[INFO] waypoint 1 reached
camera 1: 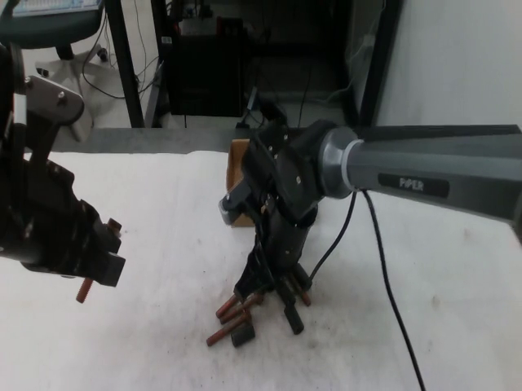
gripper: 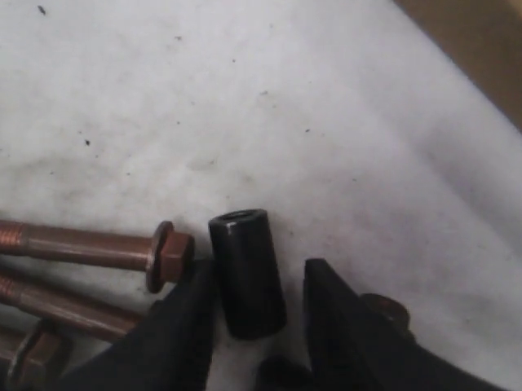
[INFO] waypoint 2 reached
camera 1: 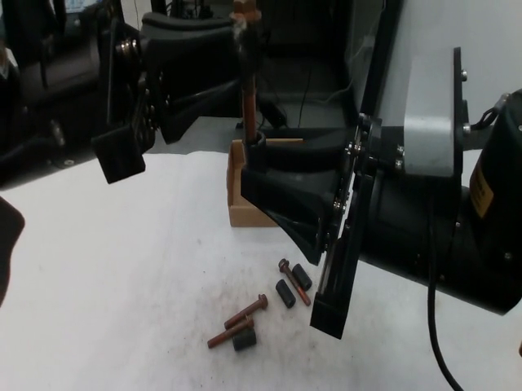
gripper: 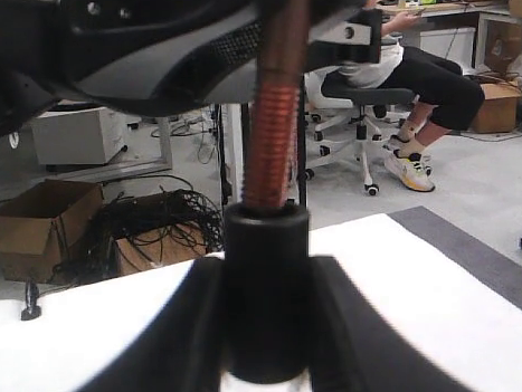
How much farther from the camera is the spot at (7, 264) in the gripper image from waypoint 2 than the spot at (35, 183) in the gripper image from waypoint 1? 81.1 inches
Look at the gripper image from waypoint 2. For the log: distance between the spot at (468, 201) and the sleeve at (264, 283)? 106.3 inches
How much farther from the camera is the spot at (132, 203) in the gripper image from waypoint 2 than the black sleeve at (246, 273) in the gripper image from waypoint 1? 85.5 inches
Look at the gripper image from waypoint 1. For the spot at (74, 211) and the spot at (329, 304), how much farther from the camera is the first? 1.3 inches
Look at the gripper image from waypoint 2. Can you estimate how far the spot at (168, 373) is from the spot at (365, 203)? 103.5 inches
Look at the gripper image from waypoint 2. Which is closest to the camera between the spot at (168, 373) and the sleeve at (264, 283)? the spot at (168, 373)
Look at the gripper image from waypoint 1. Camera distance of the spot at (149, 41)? 4.8 inches
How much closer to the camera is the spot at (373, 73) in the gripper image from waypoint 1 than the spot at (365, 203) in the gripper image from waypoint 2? 99.5 inches
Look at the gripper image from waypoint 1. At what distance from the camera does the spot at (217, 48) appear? 4.9 inches
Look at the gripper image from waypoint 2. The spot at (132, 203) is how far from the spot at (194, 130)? 56.5 inches
